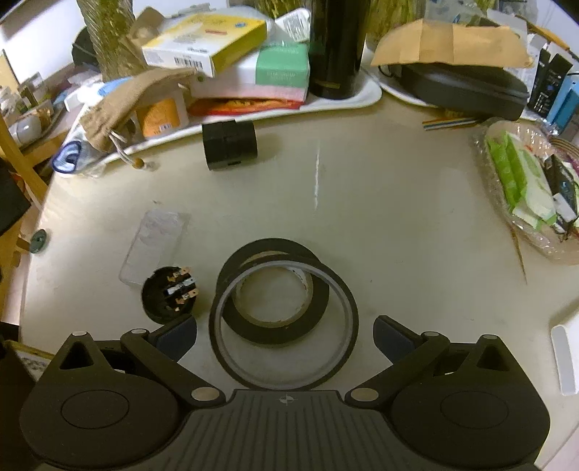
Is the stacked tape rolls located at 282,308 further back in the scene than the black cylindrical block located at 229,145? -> No.
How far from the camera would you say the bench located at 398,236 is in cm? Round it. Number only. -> 21
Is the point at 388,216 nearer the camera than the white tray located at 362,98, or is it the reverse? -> point at 388,216
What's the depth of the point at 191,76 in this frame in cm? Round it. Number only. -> 23
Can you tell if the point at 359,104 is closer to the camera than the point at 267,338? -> No.
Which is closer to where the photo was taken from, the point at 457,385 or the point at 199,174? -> point at 457,385
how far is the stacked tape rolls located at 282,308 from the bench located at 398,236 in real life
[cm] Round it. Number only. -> 11
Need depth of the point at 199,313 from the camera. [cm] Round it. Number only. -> 18
